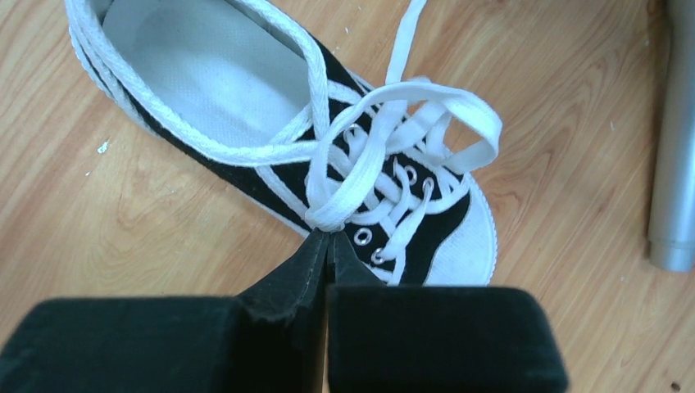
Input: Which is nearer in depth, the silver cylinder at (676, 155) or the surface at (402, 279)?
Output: the surface at (402, 279)
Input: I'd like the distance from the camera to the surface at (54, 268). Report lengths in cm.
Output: approximately 18 cm
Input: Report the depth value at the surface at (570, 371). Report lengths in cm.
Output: approximately 29 cm
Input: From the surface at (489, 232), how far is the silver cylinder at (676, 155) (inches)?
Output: approximately 7 in
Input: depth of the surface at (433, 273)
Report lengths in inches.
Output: approximately 8 in
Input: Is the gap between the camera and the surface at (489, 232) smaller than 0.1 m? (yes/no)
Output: no
